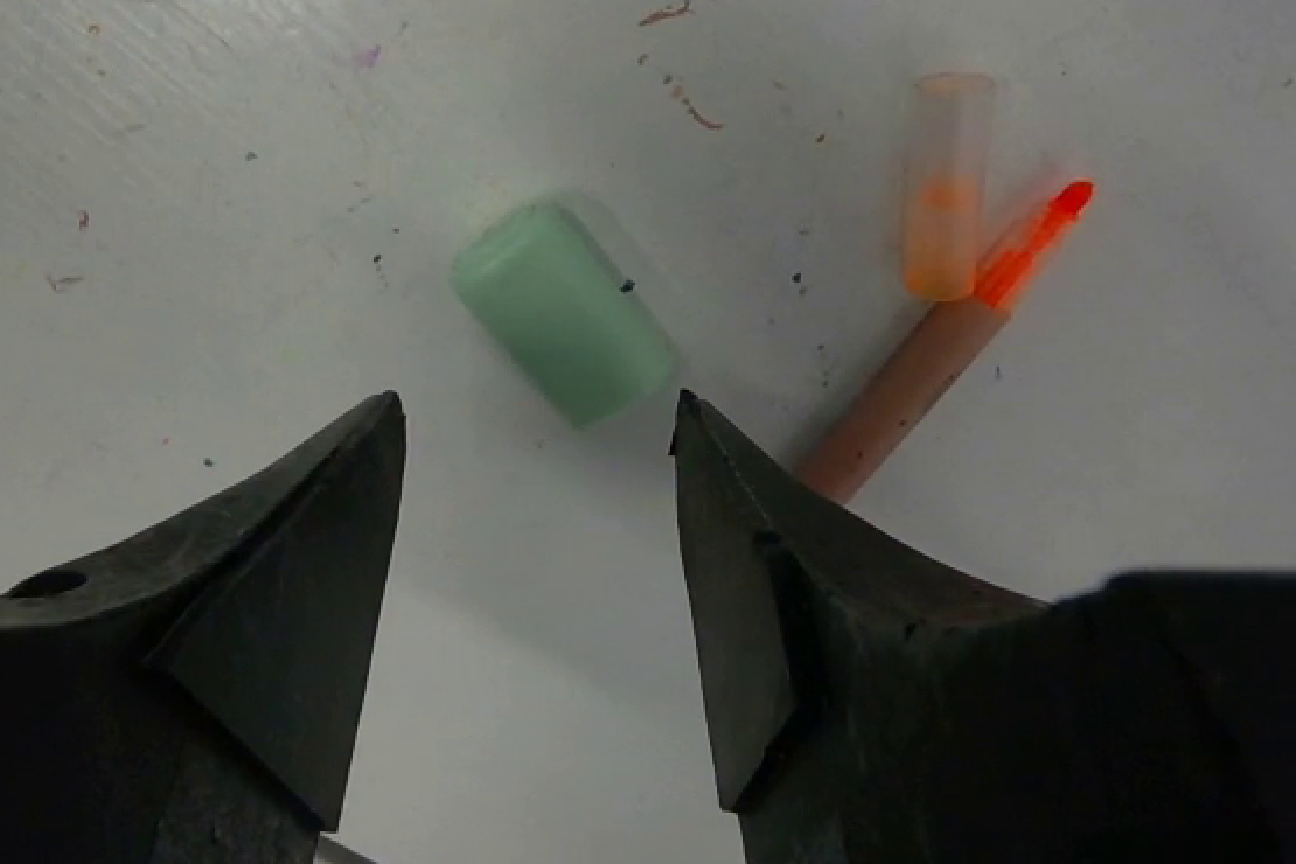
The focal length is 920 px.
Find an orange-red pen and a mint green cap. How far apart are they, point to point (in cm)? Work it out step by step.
Orange-red pen: pixel (956, 330), depth ≈ 17.0 cm
Mint green cap: pixel (535, 279), depth ≈ 16.8 cm
Difference across the image ≈ 7.9 cm
Depth difference = 17.0 − 16.8 = 0.2 cm
Distance = √(difference across the image² + depth difference²) = √(7.9² + 0.2²) = 7.9 cm
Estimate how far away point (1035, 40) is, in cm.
15.3
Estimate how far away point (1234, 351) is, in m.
0.179
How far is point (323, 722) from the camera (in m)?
0.103
